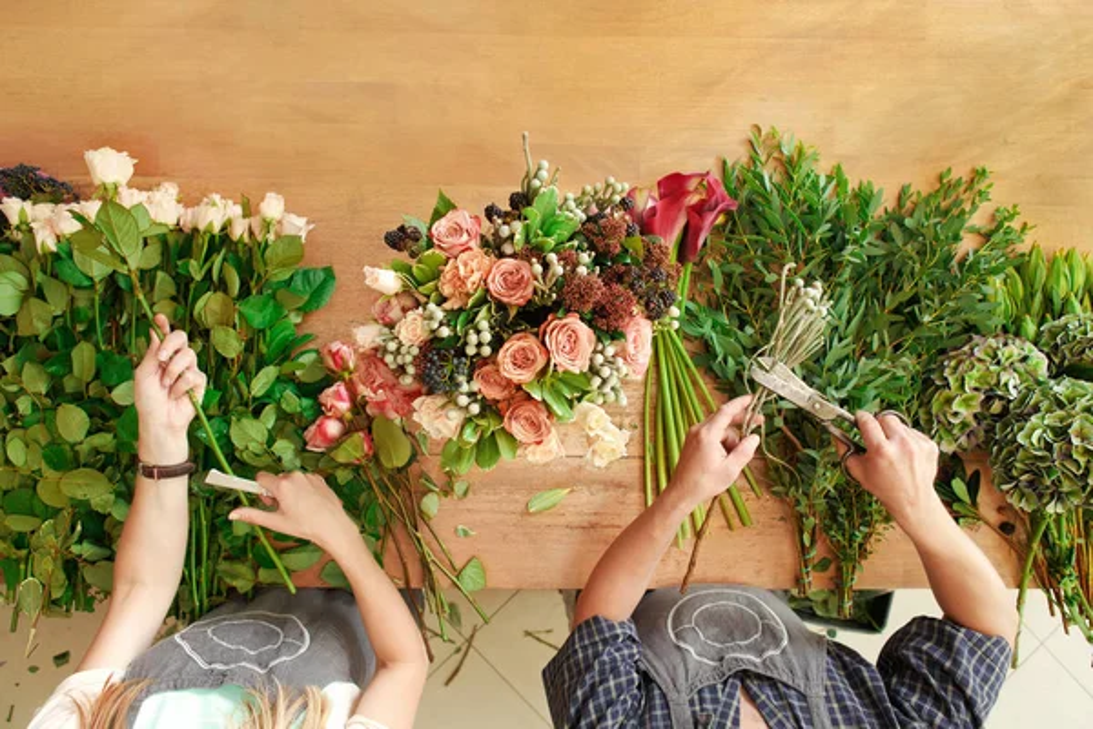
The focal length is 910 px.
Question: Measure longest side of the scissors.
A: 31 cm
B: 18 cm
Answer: B

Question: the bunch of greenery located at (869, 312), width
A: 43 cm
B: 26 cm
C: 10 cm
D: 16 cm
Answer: A

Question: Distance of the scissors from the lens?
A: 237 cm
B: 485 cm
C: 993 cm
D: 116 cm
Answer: D

